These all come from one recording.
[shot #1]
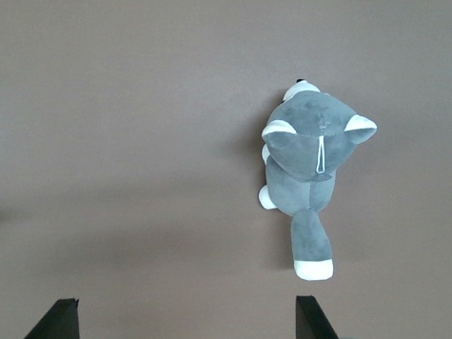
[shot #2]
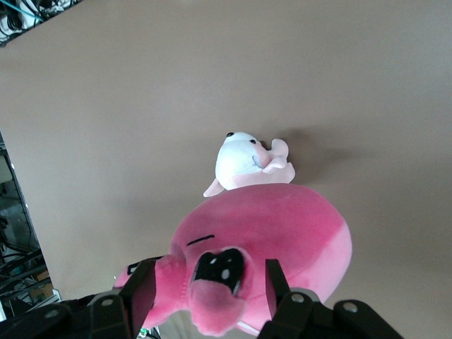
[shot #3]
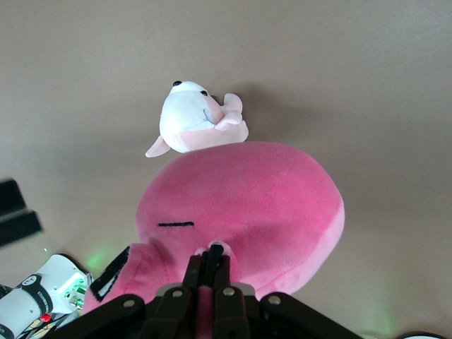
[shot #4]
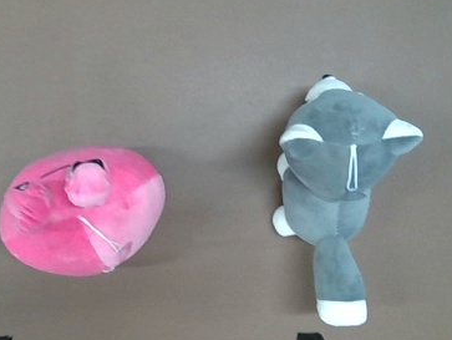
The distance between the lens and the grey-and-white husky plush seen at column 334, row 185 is 509 mm.
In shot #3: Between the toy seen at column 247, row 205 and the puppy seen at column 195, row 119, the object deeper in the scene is the puppy.
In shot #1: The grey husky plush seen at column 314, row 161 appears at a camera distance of 465 mm.
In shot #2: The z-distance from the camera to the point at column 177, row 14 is 634 mm.
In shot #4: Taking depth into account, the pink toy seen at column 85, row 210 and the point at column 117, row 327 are 269 mm apart.
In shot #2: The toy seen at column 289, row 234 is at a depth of 172 mm.
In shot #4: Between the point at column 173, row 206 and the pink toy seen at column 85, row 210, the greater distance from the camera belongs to the point at column 173, row 206.
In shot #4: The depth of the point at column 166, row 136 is 624 mm.
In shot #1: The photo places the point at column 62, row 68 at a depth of 570 mm.
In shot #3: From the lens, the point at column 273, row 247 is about 174 mm away.
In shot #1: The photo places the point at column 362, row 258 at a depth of 625 mm.
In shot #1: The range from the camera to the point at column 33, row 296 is 607 mm.
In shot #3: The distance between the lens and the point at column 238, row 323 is 90 mm.
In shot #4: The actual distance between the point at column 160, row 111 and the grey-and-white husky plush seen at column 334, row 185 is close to 245 mm.
